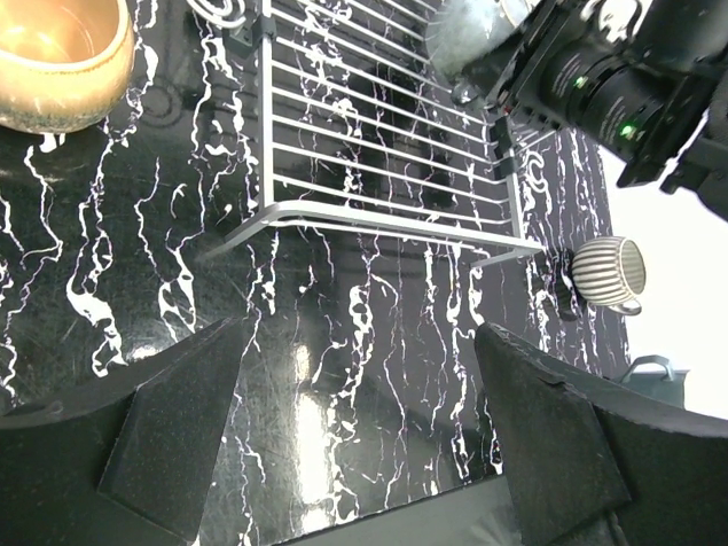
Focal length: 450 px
The picture puts the ribbed cup seen at (608,273) at a depth of 61 cm.
The depth of the spot at (342,54) is 46 cm.
In terms of distance to the camera, between the spot at (98,38) and the spot at (288,93) the larger belongs to the spot at (288,93).
A string stretched from the spot at (171,310) to the ribbed cup seen at (608,273) would measure 56 cm.
The picture puts the spot at (109,67) at a depth of 24 cm.
The spot at (33,157) sits 28 cm from the camera.
In camera coordinates, the spot at (171,310) has a depth of 32 cm.
